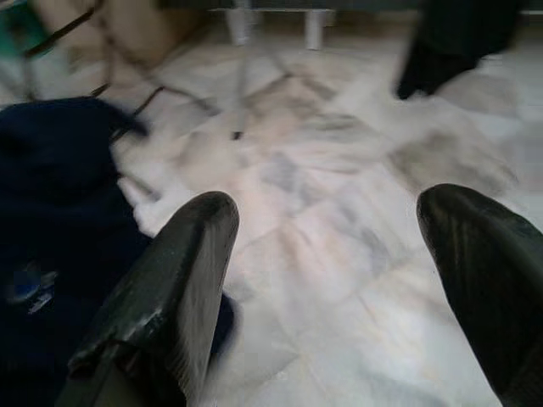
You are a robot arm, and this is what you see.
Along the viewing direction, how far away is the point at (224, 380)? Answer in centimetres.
74.2 centimetres
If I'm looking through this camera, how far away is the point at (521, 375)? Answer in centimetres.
6.3 centimetres
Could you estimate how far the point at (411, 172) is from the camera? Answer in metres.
1.018 metres
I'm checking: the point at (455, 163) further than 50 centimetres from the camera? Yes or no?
yes
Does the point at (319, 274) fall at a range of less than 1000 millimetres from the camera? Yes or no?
yes
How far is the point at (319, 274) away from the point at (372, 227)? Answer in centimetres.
19.8 centimetres
